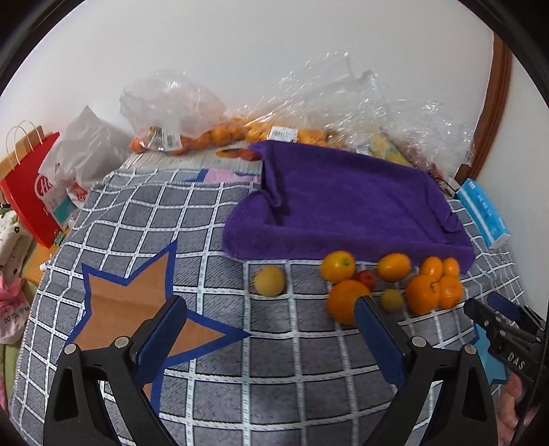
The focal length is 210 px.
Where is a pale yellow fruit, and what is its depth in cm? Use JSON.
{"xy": [270, 280], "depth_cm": 18.1}
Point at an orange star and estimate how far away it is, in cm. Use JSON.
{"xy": [137, 302], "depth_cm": 16.3}
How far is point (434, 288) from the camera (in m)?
0.163
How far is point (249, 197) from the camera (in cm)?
21.5
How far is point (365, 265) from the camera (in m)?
0.216
